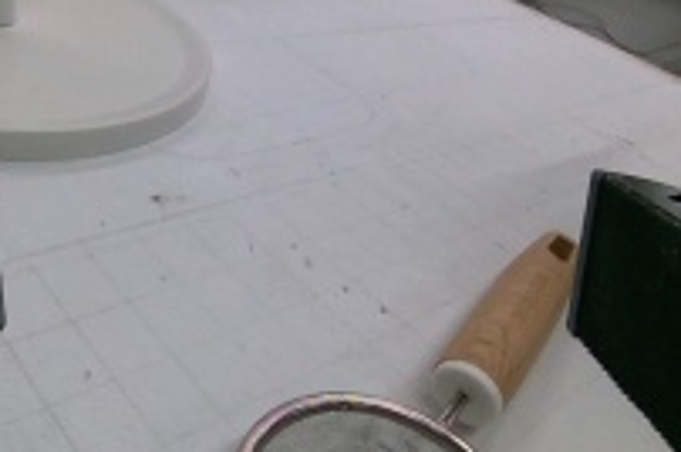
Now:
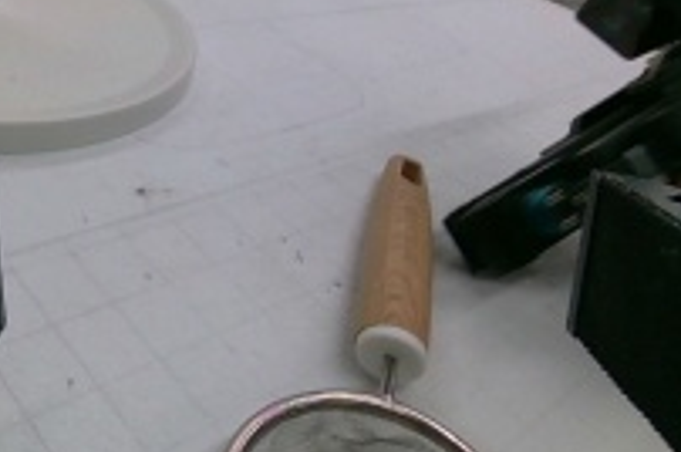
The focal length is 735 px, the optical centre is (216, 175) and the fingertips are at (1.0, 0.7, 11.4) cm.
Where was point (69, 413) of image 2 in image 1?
[86, 402]
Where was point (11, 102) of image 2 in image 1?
[35, 112]
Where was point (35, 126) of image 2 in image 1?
[57, 135]
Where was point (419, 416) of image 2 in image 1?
[428, 417]
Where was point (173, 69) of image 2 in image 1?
[189, 82]
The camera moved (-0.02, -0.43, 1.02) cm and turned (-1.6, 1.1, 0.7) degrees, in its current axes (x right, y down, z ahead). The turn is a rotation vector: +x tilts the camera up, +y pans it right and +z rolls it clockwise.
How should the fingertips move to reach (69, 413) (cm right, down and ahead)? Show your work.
In image 1: (86, 402)
Lens distortion: small
Corrected for the turn = (86, 402) rotated by (1.6, -1.1, -0.7) degrees = (75, 382)
Disparity in y = 382 - 413 = -31 px
Pixels from centre = 382 - 175 = 207 px
Depth = (focal length × move down - pixels from centre × move ahead) / disparity = (735 × (-0.43) - 207 × 1.02) / (-31) = (-316.05 - 211.14) / (-31) = -527.19 / (-31) = 17.0 cm
Right of the camera = (x - centre x) × depth / focal length = (69 - 216) × 17.0 / 735 = -3.4 cm
Down from the camera = (y - centre y) × depth / focal length = (413 - 175) × 17.0 / 735 = 5.5 cm
From the fingertips = (right, down, depth) - fingertips = (-3.4, 5.5, 17.0) - (1.0, 0.7, 11.4) = (-4.4, 4.8, 5.6) cm
Between the fingers? no
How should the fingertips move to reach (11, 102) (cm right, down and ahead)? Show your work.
In image 1: (35, 112)
Lens distortion: small
Corrected for the turn = (35, 112) rotated by (1.6, -1.1, -0.7) degrees = (19, 93)
Disparity in y = 93 - 102 = -9 px, too small to triangulate
Depth by eye ≈ 26.9 cm
Right of the camera = (x - centre x) × depth / focal length = (11 - 216) × 26.9 / 735 = -7.5 cm
Down from the camera = (y - centre y) × depth / focal length = (102 - 175) × 26.9 / 735 = -2.7 cm
From the fingertips = (right, down, depth) - fingertips = (-7.5, -2.7, 26.9) - (1.0, 0.7, 11.4) = (-8.5, -3.4, 15.5) cm
Between the fingers? no
